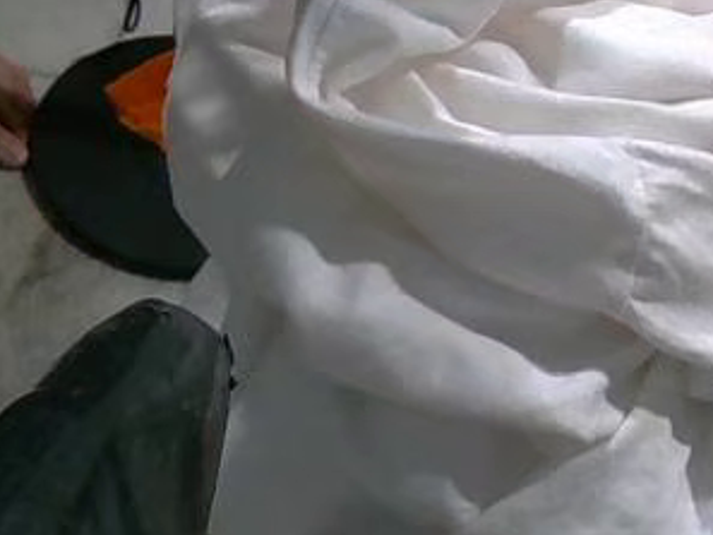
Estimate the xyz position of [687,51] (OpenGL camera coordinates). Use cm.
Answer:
(9.1, 5.9, -26.3)

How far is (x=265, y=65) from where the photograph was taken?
0.268 m

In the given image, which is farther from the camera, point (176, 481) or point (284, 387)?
point (284, 387)

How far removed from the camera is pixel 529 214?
23.6cm

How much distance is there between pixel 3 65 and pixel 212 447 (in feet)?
3.494

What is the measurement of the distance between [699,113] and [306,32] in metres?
0.103

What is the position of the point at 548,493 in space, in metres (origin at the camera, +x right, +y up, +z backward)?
(0.049, -0.057, -0.242)

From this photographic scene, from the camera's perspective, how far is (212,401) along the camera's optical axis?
9.5 cm

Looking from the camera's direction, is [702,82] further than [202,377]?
Yes

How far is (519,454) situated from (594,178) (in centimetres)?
7.2

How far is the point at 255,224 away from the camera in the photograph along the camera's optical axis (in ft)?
0.896

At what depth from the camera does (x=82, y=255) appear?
3.272 feet

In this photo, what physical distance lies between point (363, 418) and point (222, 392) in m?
0.165

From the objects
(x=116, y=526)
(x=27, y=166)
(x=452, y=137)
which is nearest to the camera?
(x=116, y=526)

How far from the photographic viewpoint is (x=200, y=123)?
0.923 ft

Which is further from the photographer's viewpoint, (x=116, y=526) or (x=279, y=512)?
(x=279, y=512)

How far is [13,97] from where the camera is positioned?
105.6cm

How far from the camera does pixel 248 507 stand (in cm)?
30.6

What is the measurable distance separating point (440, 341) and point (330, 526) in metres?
0.075

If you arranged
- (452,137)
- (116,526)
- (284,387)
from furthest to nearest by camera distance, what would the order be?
1. (284,387)
2. (452,137)
3. (116,526)

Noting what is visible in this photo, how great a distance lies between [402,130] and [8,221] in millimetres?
839

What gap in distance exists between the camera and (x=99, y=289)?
3.220ft

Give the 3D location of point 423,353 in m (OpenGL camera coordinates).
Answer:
(0.017, -0.022, -0.245)
